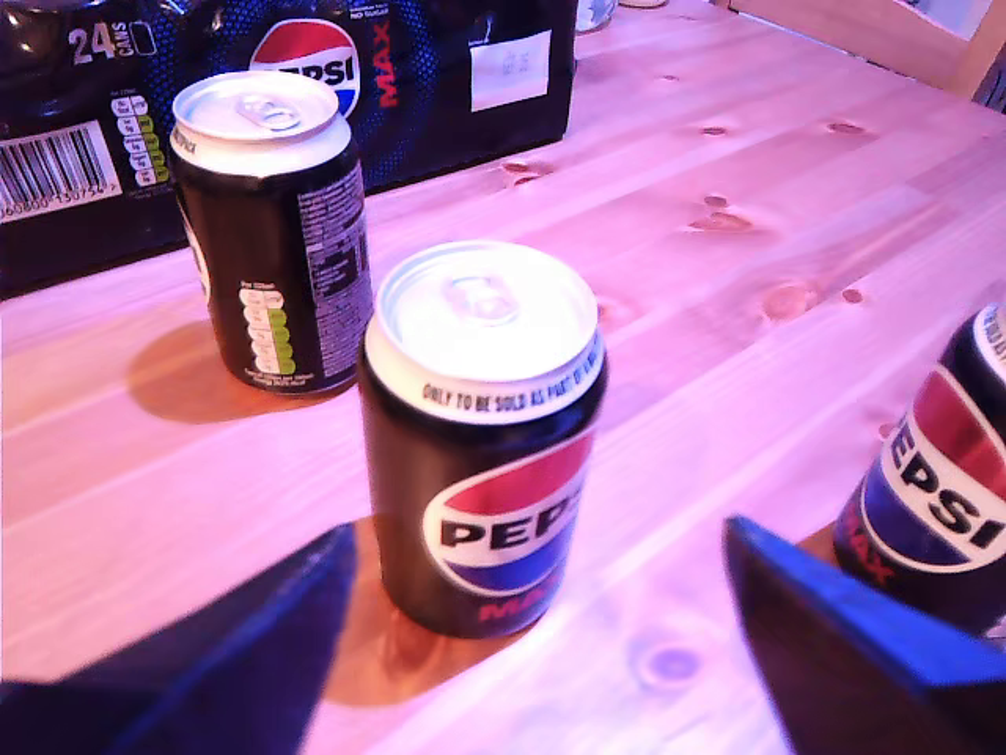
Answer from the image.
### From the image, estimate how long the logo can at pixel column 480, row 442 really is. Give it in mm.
120

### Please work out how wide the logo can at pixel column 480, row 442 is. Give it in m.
0.058

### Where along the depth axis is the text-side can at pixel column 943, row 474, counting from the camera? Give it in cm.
20.2

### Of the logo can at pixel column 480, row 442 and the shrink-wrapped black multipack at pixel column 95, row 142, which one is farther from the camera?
shrink-wrapped black multipack

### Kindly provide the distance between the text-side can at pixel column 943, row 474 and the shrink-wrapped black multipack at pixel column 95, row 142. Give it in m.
0.357

